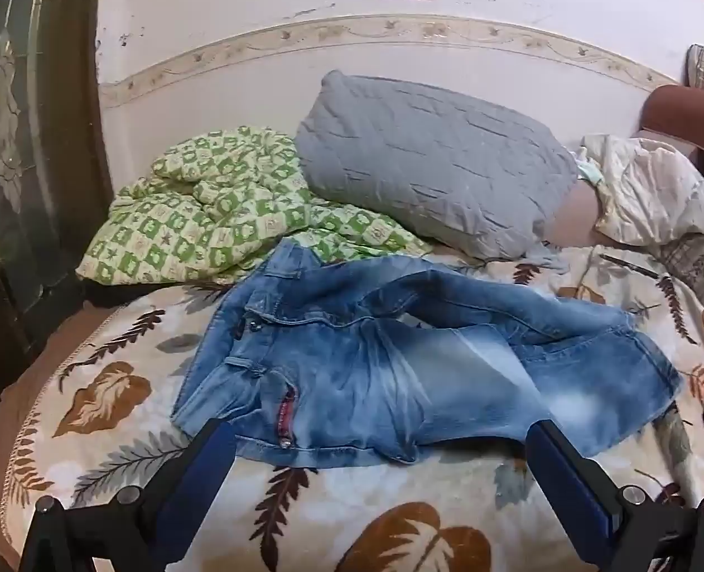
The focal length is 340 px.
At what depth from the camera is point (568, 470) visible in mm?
70

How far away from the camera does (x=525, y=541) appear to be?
18.6cm

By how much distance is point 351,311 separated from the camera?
0.45 m

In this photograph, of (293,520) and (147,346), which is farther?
(147,346)

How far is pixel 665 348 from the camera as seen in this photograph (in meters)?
0.36

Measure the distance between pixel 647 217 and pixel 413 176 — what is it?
0.60 metres

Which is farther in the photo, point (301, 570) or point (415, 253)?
point (415, 253)

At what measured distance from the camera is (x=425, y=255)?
2.145 feet

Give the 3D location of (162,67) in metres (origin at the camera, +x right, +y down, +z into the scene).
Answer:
(-0.649, -0.755, 0.854)

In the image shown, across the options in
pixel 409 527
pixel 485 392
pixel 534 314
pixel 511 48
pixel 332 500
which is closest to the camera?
pixel 409 527

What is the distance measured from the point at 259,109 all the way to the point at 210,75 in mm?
222

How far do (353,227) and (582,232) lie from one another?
54.9 cm

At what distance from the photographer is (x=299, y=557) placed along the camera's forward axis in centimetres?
19.6

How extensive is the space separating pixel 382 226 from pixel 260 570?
0.57m

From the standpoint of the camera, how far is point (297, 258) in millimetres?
521

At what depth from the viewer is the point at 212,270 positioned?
1.870 ft

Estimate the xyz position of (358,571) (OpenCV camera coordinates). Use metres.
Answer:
(0.001, 0.205, 0.185)

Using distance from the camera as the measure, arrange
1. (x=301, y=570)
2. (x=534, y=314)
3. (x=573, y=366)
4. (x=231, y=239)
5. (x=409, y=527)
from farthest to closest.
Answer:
(x=231, y=239) → (x=534, y=314) → (x=573, y=366) → (x=409, y=527) → (x=301, y=570)

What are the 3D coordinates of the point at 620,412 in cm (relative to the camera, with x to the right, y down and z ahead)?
(28.2, 12.5, 26.1)

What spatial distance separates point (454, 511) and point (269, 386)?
20.7 centimetres

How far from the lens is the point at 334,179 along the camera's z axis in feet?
2.17

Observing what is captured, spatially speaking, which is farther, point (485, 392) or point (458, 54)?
point (458, 54)

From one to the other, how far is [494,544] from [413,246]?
0.53 meters
